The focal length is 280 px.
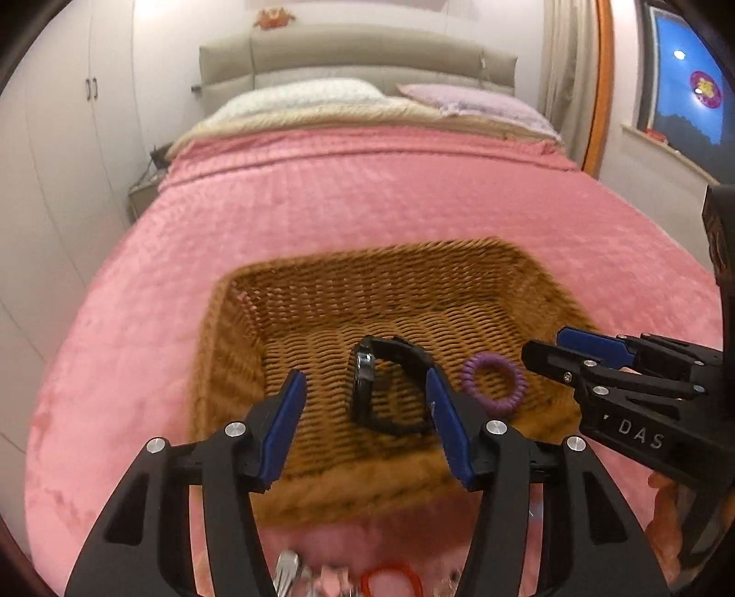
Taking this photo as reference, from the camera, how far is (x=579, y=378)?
10.6cm

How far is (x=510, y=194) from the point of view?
535 mm

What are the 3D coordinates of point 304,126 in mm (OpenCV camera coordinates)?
(-212, -600, 801)

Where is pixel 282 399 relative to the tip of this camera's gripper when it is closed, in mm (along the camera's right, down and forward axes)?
(-30, 0, -35)

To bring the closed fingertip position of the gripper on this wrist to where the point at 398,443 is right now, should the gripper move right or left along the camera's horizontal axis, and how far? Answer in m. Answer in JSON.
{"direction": "right", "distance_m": 0.021}

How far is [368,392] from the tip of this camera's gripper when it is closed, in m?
0.025

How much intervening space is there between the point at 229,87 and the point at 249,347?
1514mm

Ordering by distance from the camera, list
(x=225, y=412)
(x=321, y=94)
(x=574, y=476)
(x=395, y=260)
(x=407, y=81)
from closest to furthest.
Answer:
(x=574, y=476)
(x=225, y=412)
(x=395, y=260)
(x=321, y=94)
(x=407, y=81)

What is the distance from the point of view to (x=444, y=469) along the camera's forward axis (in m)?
0.112

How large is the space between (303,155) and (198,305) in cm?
59.7

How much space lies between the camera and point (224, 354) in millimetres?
169

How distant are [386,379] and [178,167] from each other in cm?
92.2

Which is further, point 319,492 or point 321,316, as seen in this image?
point 321,316

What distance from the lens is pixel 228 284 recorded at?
202mm

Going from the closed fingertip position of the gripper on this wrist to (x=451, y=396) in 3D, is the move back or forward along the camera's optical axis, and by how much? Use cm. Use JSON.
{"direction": "back", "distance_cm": 3.6}

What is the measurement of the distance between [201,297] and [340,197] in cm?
29.9

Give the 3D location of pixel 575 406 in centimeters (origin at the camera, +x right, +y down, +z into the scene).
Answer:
(13.0, 6.4, 13.2)

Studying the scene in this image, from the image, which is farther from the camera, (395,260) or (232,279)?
(395,260)

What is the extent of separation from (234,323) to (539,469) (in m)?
0.207

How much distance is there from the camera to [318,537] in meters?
0.128

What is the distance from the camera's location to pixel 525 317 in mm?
238

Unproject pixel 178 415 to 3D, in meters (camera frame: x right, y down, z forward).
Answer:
(-0.153, 0.091, 0.180)

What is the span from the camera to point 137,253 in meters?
0.361

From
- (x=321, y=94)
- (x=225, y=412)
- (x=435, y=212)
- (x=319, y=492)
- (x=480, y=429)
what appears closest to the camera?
(x=480, y=429)

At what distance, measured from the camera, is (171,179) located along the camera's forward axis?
636mm

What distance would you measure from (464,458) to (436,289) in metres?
0.203

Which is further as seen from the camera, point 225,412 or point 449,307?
point 449,307
